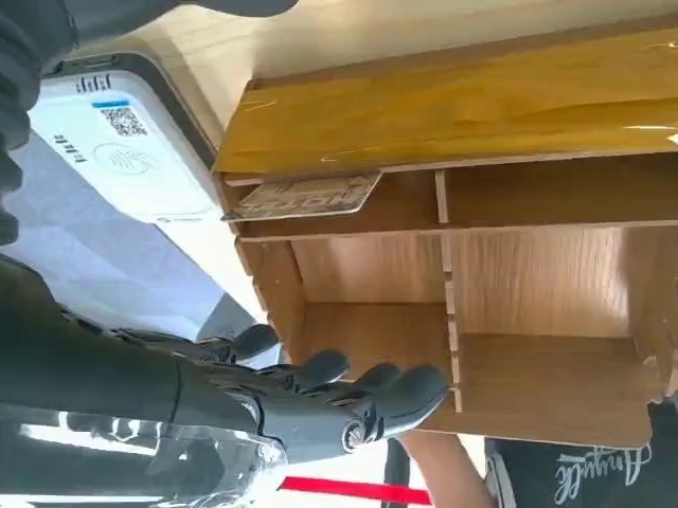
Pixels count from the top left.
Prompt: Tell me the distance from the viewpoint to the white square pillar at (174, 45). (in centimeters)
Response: Not in this picture

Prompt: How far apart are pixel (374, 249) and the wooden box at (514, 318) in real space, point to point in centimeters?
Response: 9.2 centimetres

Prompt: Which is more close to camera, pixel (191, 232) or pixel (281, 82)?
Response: Pixel (281, 82)

